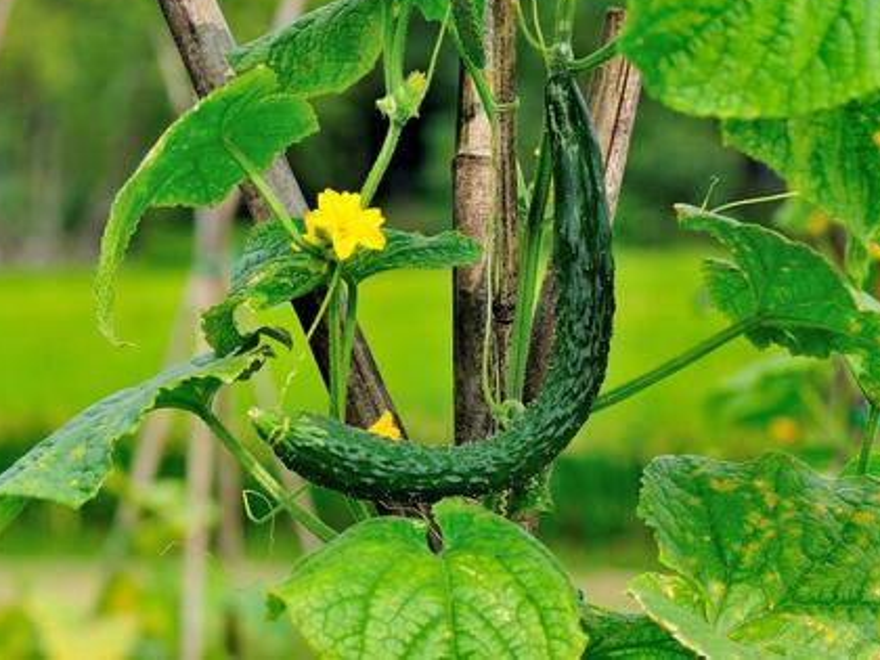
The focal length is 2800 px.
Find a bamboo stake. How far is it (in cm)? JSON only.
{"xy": [612, 147], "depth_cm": 166.3}
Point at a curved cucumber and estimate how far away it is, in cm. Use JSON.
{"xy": [558, 392], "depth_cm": 145.7}
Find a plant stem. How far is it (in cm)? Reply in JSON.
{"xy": [673, 365], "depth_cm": 151.3}
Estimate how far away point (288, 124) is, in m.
1.572
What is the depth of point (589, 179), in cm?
145.4
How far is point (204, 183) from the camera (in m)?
1.583
